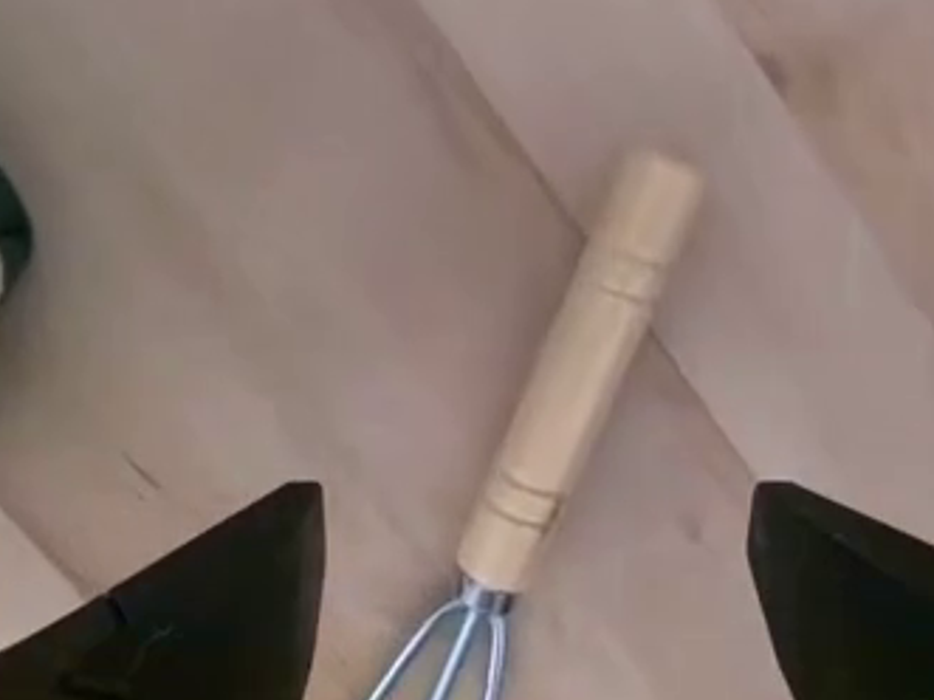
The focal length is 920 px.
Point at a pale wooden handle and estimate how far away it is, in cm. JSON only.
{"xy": [602, 323], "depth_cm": 17.3}
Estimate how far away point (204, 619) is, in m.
0.07
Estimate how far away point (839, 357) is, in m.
0.19
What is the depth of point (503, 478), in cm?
18.3
